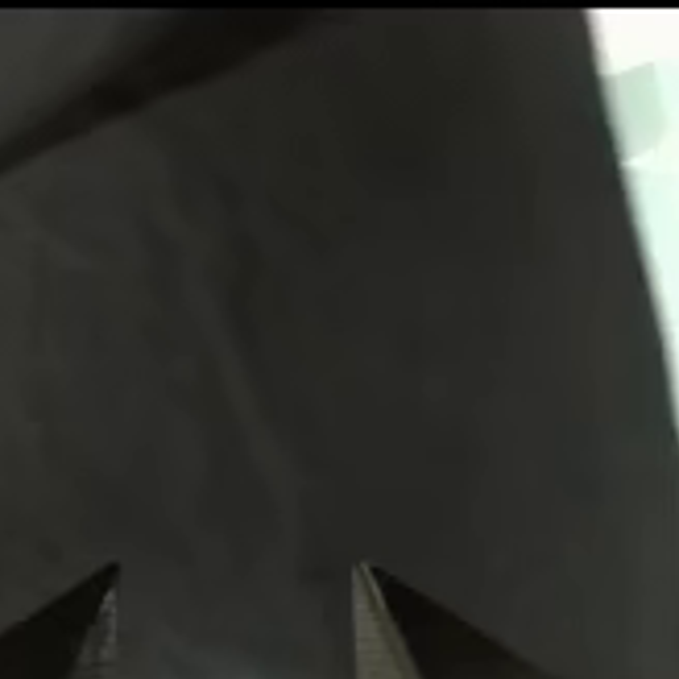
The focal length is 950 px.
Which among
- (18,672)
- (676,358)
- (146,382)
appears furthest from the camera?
(146,382)

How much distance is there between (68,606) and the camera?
0.160m

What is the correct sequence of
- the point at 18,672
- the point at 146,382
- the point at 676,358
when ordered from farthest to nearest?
1. the point at 146,382
2. the point at 676,358
3. the point at 18,672

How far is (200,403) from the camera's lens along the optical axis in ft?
1.055

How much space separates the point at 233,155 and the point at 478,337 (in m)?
0.092

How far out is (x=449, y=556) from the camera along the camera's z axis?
283 mm

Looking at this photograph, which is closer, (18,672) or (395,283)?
(18,672)

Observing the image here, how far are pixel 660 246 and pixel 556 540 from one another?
8.4 cm

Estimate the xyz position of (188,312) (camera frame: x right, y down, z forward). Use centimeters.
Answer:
(-5.0, -0.9, 31.4)

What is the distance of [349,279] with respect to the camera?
0.278m

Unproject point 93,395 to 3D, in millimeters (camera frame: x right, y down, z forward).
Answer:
(-92, 21, 349)

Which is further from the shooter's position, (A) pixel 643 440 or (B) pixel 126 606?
(B) pixel 126 606

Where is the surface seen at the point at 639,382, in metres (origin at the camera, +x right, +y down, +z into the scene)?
(0.073, 0.011, 0.244)

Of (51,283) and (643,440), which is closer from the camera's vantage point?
(643,440)

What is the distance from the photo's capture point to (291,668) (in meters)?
0.325

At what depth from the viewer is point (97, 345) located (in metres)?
0.341

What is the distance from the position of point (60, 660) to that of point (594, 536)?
163 millimetres

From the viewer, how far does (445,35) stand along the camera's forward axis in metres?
0.246

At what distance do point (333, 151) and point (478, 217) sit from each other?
4.6cm

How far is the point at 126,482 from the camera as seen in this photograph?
0.351 m

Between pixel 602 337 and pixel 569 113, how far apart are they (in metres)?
0.055

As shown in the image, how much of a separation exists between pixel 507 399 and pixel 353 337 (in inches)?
1.90

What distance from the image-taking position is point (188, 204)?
0.302 metres
